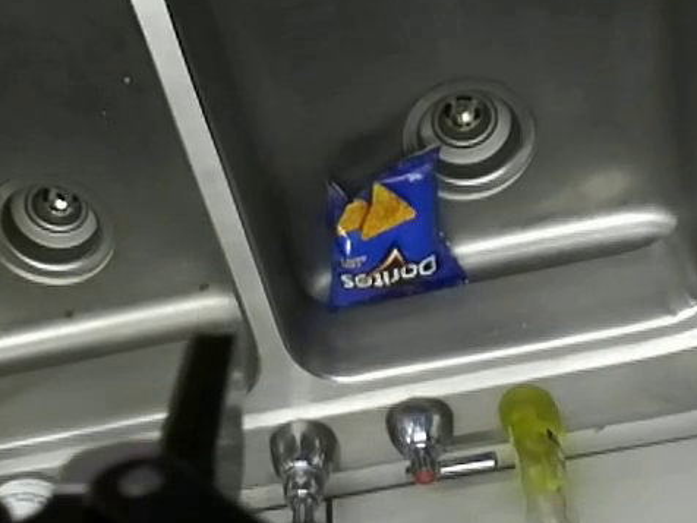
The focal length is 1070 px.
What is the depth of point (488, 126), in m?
0.868
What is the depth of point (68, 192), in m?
0.898
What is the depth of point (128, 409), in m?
0.907
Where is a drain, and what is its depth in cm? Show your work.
Position in the image: (469, 119)
Opposite edges: (439, 159), (516, 103)
Apparent span = sqrt((516 - 439)^2 + (159 - 103)^2) = 95 px
Real span ≈ 7.6 cm
Distance = focal length * real span / apparent span = 1070 * 7.6 / 95 = 85.6 cm
